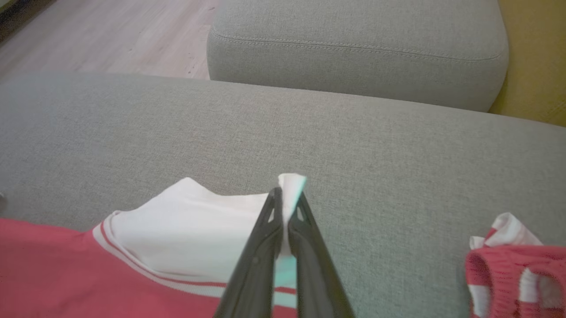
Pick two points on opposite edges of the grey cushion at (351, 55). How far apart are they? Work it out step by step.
True span ≈ 53.3 cm
Endpoints: (208, 55), (507, 55)
Span in pixels = 507 - 208 = 299 px
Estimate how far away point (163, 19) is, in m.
1.153
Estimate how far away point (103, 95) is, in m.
0.305
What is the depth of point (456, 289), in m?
0.149
